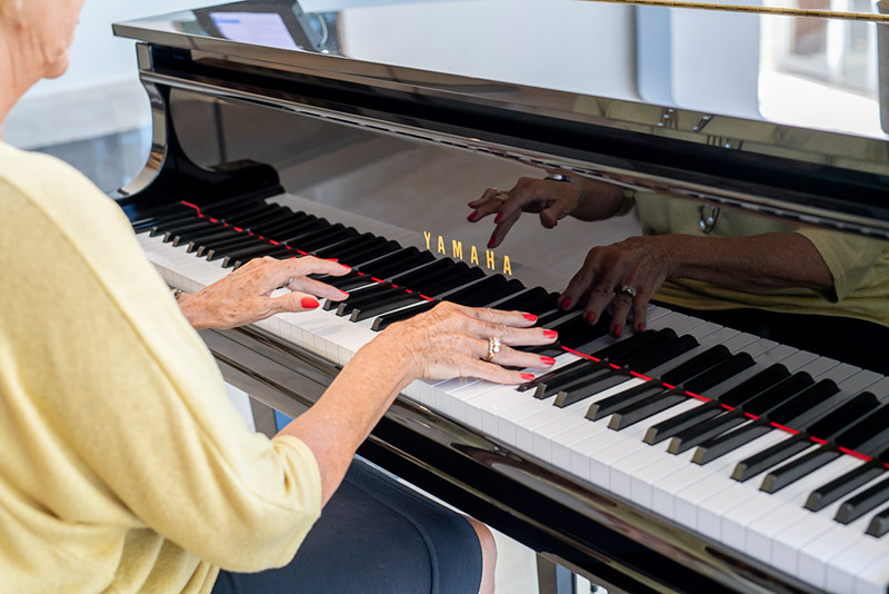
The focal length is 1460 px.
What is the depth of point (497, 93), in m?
0.85
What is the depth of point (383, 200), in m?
0.97
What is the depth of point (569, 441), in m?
0.78
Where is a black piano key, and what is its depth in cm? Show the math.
Location: (739, 413)
Endpoints: (667, 449), (810, 376)
Size in the image = sqrt((810 - 667)^2 + (449 - 376)^2) = 161 px
Physical size ≈ 8.5 cm
Depth = focal length * physical size / size in the image = 1460 * 8.5 / 161 = 77.1 cm
